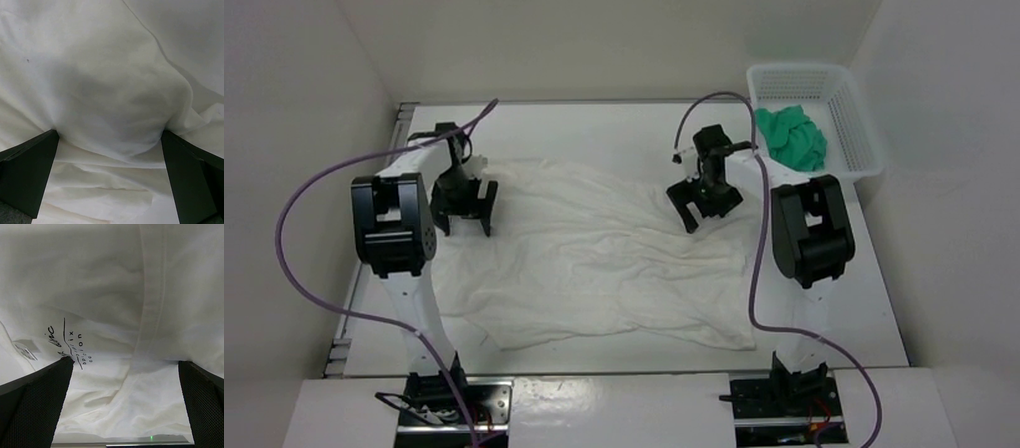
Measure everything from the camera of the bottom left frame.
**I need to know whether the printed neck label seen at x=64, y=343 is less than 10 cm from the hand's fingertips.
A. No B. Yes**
B

